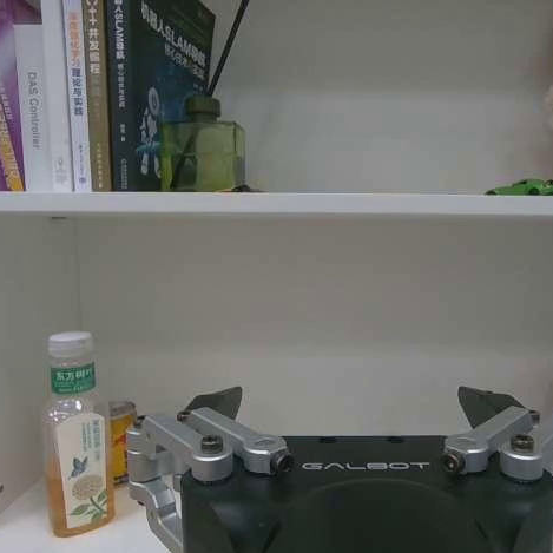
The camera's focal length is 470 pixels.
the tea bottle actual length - 0.208 metres.
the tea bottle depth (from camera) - 0.463 metres.
